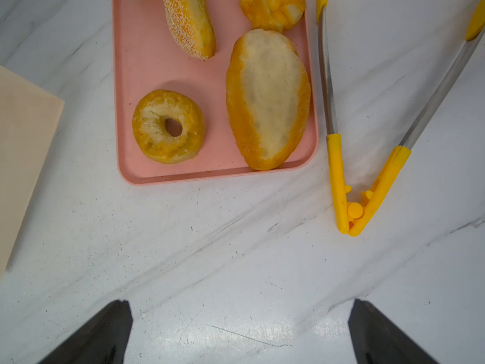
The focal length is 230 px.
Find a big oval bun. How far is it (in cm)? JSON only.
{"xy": [267, 99], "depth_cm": 23.4}
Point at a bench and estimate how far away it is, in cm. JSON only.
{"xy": [240, 260], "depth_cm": 29.2}
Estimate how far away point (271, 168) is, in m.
0.274
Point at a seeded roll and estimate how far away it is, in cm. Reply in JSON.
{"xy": [188, 17], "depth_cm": 26.4}
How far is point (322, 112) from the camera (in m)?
0.284
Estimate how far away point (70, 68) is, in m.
0.362
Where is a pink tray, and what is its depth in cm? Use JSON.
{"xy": [147, 82], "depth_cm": 33.1}
